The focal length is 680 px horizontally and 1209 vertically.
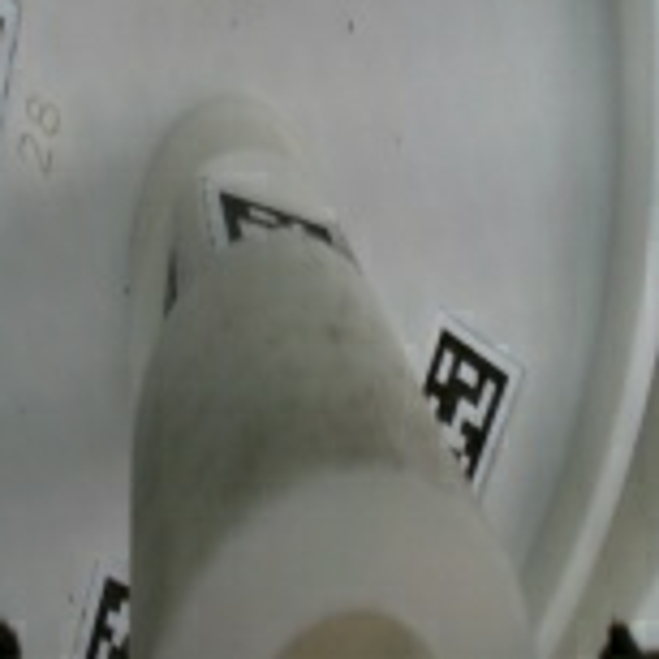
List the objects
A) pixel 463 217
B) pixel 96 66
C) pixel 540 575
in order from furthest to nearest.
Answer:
pixel 540 575, pixel 463 217, pixel 96 66

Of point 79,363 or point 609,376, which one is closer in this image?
point 79,363

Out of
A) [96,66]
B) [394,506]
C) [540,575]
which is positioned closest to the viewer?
[394,506]

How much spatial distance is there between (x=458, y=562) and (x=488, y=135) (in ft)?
0.34

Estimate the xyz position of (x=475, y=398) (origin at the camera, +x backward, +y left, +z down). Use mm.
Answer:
(-177, -37, 10)

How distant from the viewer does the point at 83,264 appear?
144 mm

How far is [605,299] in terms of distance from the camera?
0.580 ft

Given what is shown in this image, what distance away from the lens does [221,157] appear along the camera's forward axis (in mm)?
125

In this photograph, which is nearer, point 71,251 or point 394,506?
point 394,506

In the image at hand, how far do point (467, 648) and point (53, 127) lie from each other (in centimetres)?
10.5

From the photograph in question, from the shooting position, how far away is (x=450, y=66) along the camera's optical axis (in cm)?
15.5

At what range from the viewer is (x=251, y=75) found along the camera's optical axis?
14.6 cm

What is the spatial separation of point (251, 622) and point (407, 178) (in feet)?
0.34

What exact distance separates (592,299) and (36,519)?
0.14 meters

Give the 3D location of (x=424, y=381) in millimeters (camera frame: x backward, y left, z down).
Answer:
(-174, -24, 7)

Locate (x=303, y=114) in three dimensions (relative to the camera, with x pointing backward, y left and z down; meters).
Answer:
(-0.151, 0.006, -0.027)

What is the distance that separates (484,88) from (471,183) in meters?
0.01

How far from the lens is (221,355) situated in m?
0.08

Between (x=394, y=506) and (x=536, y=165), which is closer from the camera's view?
(x=394, y=506)

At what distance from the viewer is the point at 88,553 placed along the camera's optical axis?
0.529 feet

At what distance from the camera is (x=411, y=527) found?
0.216ft

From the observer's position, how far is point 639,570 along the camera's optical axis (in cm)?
17.5
